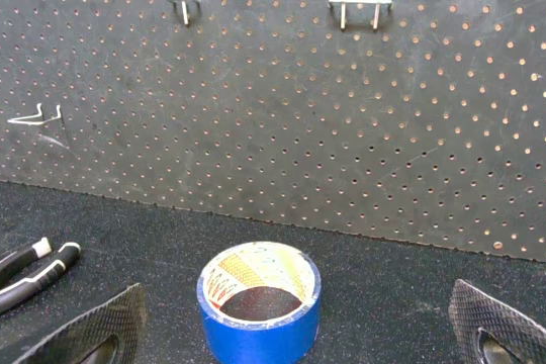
**Left or right: where is the blue tape roll located at (260,301) relative to the jaws?
[A] left
[B] right**
[A] left

**How far ahead of the fingertips, in the direction they point, is the blue tape roll located at (260,301)?
[A] 23.6 centimeters
[B] 13.5 centimeters**
[B] 13.5 centimeters

**Find the gripper-frame vertical offset from the pointing axis to the blue tape roll located at (260,301).
[A] down by 15.5 centimeters
[B] up by 15.5 centimeters**
[A] down by 15.5 centimeters

